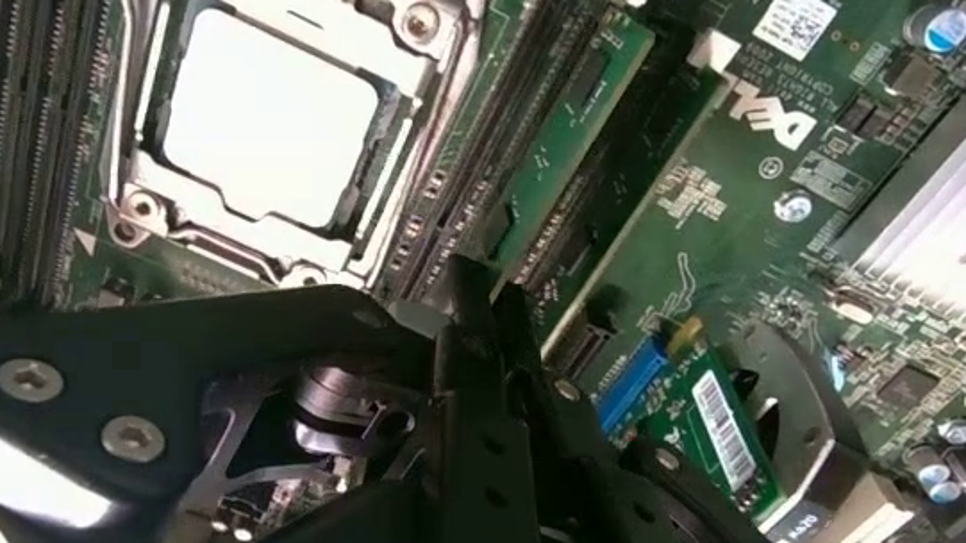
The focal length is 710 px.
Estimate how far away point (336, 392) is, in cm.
11.3
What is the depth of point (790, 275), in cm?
17.9
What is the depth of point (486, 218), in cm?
17.6
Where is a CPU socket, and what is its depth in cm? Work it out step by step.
Location: (306, 77)
Edges: (141, 69), (445, 133)
Size in pixels = √((445 − 141)² + (133 − 69)²) = 311 px
Actual size ≈ 7.2 cm
Depth = focal length × actual size ÷ size in pixels = 710 × 7.2 ÷ 311 = 16.4 cm
